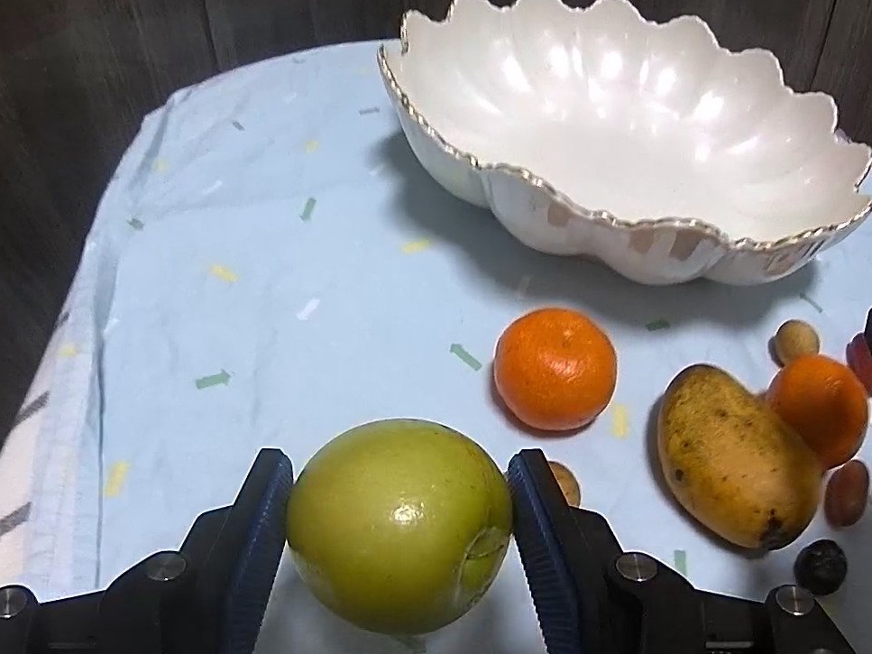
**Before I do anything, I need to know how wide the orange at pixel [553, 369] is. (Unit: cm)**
4.4 cm.

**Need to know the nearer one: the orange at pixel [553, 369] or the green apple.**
The green apple.

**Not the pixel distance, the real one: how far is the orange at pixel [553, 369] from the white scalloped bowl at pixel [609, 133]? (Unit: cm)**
22.3 cm.

